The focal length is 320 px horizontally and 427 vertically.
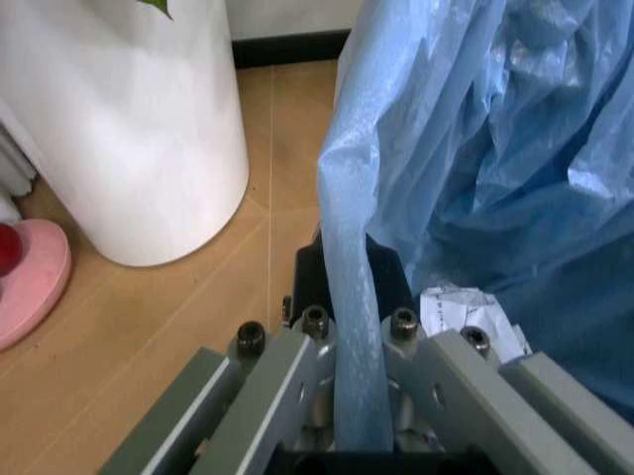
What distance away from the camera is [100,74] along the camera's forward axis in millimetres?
384

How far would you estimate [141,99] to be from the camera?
41.9cm

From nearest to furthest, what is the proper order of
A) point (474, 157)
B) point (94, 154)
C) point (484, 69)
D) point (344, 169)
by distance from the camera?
point (344, 169) → point (484, 69) → point (474, 157) → point (94, 154)

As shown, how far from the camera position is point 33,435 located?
46.2 centimetres

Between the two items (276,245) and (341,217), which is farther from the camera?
(276,245)

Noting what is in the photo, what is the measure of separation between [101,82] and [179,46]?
10.0cm

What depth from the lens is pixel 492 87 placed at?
162 mm

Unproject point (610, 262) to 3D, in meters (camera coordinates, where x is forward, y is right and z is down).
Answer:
(0.186, 0.172, 0.010)

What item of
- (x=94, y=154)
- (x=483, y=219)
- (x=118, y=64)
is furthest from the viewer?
(x=94, y=154)

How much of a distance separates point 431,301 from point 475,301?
0.106 ft

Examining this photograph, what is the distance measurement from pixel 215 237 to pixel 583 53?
0.58 metres

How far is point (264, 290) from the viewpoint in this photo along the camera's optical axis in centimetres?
56.6

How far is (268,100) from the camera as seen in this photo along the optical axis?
85.4cm

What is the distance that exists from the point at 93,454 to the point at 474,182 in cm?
53.7

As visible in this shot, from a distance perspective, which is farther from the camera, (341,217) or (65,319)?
(65,319)

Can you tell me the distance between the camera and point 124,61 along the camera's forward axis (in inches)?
15.24

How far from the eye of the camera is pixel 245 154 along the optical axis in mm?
669

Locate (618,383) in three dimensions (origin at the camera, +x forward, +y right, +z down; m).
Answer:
(0.195, 0.185, 0.066)

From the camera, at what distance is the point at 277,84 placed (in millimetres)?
889

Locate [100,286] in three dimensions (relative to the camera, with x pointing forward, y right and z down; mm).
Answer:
(583, -388, 65)

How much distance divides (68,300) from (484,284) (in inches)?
25.83

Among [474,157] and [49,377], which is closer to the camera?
[474,157]

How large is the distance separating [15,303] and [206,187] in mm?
372
